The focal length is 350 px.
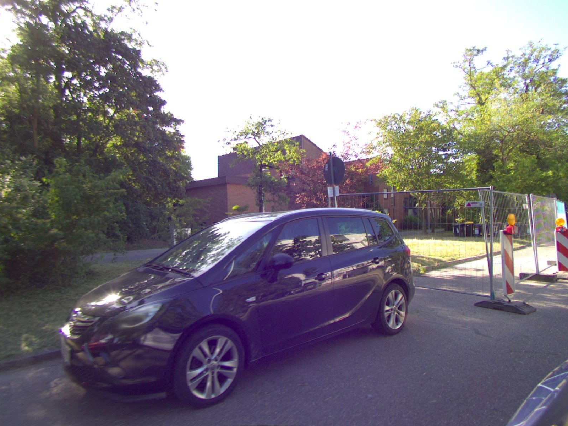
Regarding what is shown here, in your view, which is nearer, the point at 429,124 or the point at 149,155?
the point at 149,155

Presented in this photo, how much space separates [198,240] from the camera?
395cm

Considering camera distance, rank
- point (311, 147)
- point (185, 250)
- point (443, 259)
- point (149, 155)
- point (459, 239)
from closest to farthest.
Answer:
point (185, 250)
point (443, 259)
point (149, 155)
point (459, 239)
point (311, 147)

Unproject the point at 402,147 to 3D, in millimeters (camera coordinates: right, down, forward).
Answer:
(8966, -4815, 27299)

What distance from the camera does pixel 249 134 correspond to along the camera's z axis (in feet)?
45.4

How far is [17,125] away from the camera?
18.6 metres

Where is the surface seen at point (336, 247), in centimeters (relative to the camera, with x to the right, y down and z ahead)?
(60, 39, 414)

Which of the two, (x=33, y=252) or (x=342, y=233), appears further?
(x=33, y=252)

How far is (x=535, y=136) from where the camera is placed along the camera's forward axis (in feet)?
92.0

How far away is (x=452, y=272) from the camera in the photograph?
985 cm

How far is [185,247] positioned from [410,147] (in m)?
24.8

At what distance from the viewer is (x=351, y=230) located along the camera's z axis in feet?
14.7

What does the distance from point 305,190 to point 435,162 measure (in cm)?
2221

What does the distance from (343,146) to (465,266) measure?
16.7 feet

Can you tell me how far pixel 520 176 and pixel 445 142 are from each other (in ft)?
18.1

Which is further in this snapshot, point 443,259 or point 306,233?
point 443,259

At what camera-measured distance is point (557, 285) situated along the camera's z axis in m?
7.69

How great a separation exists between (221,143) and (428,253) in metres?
8.86

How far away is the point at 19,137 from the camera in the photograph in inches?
604

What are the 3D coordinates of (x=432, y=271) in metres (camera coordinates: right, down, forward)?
(4.17, 1.58, 10.19)

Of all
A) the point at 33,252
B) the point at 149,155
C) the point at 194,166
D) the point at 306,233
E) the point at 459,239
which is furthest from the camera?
the point at 194,166

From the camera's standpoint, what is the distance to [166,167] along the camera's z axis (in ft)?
69.4

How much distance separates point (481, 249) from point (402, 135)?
48.0ft
